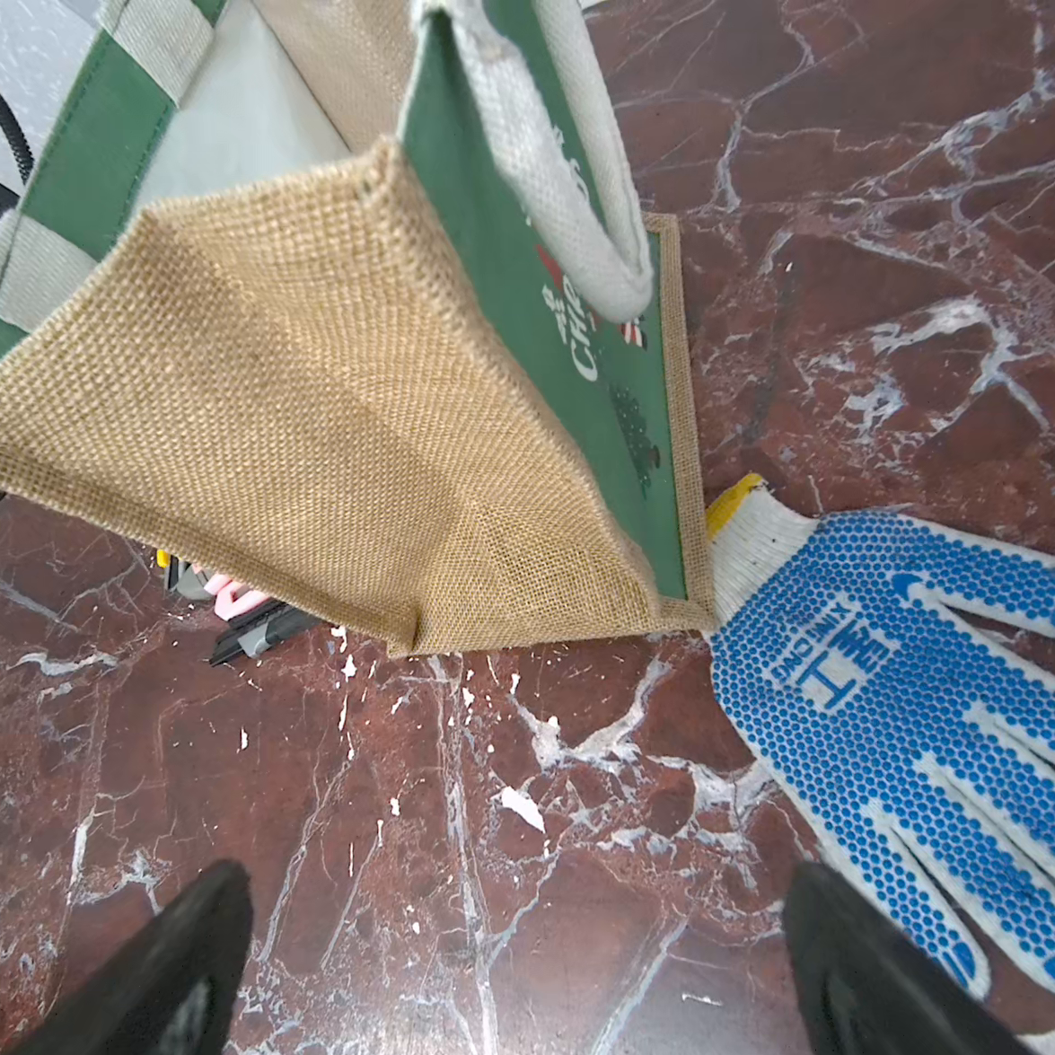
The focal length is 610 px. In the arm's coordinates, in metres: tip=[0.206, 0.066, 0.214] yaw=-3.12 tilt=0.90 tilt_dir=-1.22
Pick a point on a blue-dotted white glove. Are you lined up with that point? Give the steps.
Blue-dotted white glove: at (928, 727)
Spot straight below the gripper: (686, 831)
Gap right in the picture: about 0.103 m
Gap up in the picture: about 0.039 m
Picture right, in the arm's axes = (cos(yaw), sin(yaw)) = (cos(-3.12), sin(-3.12)) = (-1.000, -0.022)
Picture up, in the arm's axes = (-sin(yaw), cos(yaw)) = (0.022, -1.000)
Move = gap right * picture right + gap up * picture up = 0.103 * (-1.000, -0.022) + 0.039 * (0.022, -1.000) = (-0.102, -0.041) m
Goal = tip + move = (0.206, 0.066) + (-0.102, -0.041) = (0.104, 0.025) m
Length of the move = sqrt((-0.102)^2 + (-0.041)^2) = 0.110 m
Lined up (within 0.02 m)? 0.110 >= 0.02, so no
